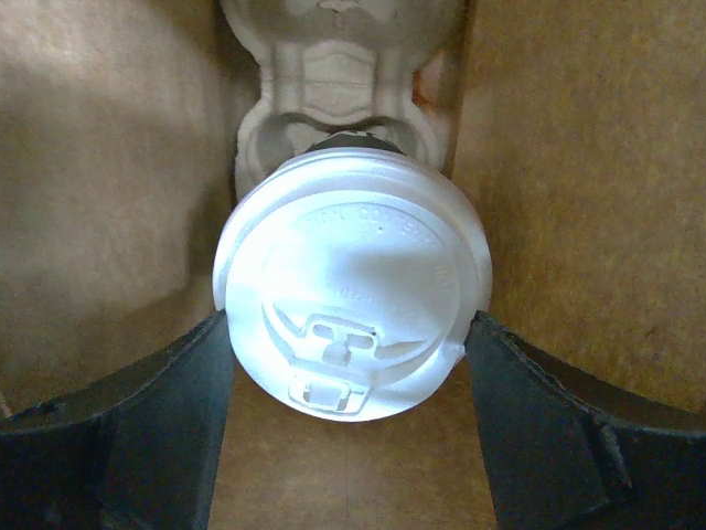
The surface at (189, 402) and the surface at (567, 435): which of them is farther from the lens?
=> The surface at (189, 402).
For this image, is the surface at (425, 241) less than 100 mm away from the camera?
=> No.
Distance of the surface at (65, 495) from the lens? Answer in millimeters.
=> 60 mm.
Estimate the true distance between the surface at (343, 342) and the surface at (65, 495). Answer in millimeters.
=> 97 mm.
Checking: how far is the surface at (204, 401) from my camera right now? Answer in millimeters.
=> 113 mm.
